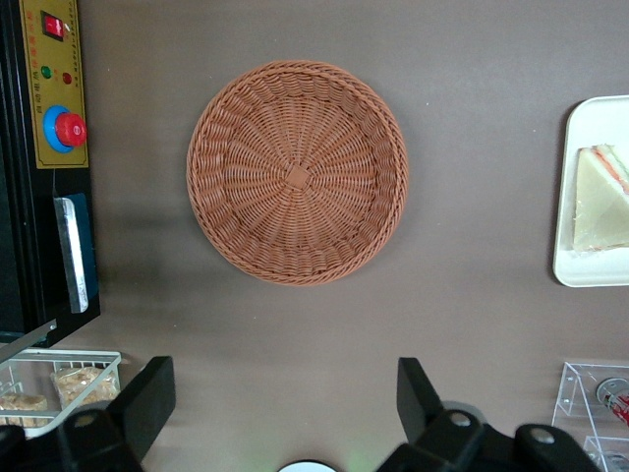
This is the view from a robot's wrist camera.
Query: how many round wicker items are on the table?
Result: There is one round wicker item.
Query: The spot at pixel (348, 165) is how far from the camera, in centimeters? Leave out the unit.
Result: 53.3
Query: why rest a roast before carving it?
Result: Resting helps the meat hold on to its juices when you cut it.
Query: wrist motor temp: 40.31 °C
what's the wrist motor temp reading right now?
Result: 40.31 °C
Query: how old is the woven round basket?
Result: Can't tell its age from a photo.
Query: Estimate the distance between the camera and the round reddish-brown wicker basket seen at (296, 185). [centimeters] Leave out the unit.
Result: 54.3
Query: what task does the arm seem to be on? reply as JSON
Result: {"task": "tabletop food handling, likely pick-and-place", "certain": false}
